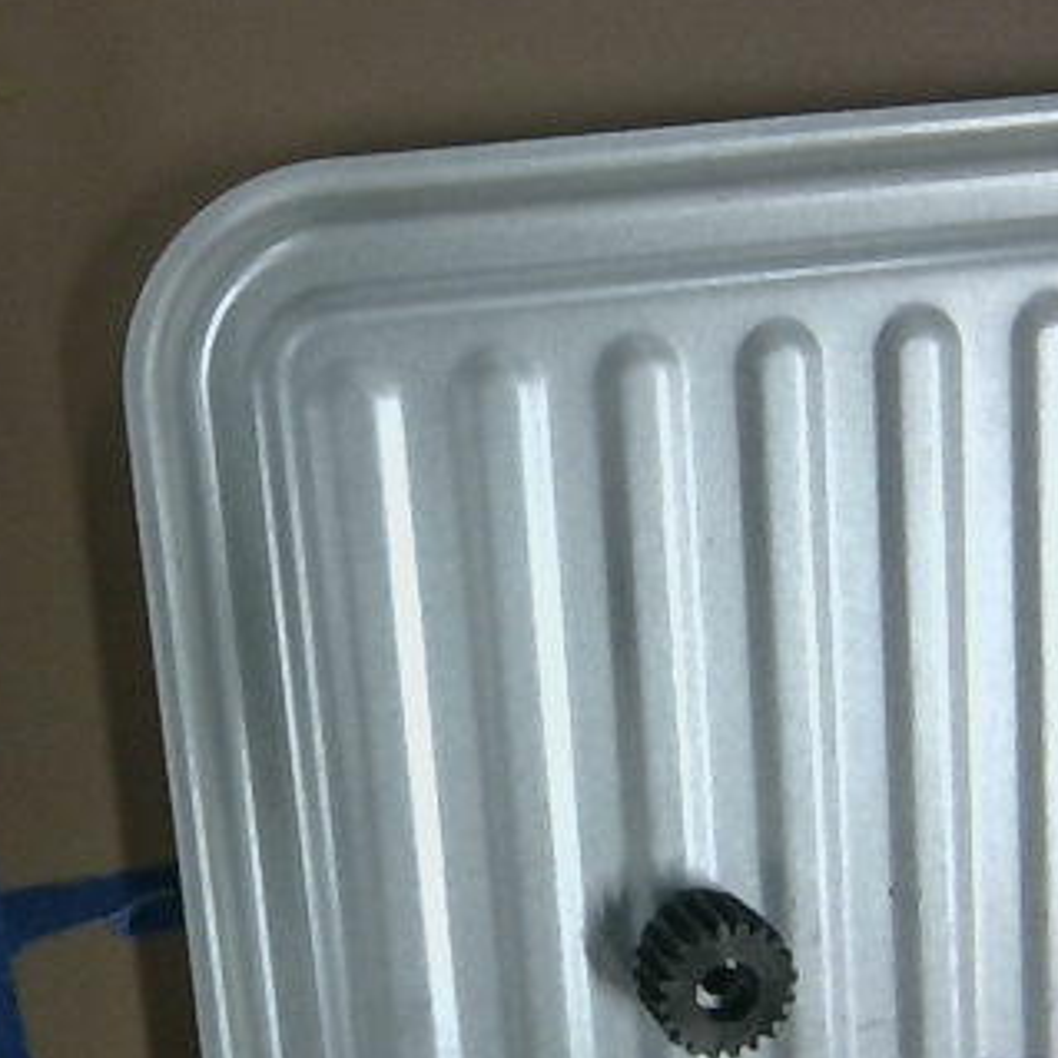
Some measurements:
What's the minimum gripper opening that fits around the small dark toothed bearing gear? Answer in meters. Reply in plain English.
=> Close to 0.023 m.
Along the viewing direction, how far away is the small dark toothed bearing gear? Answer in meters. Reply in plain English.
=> Depth: 0.225 m.
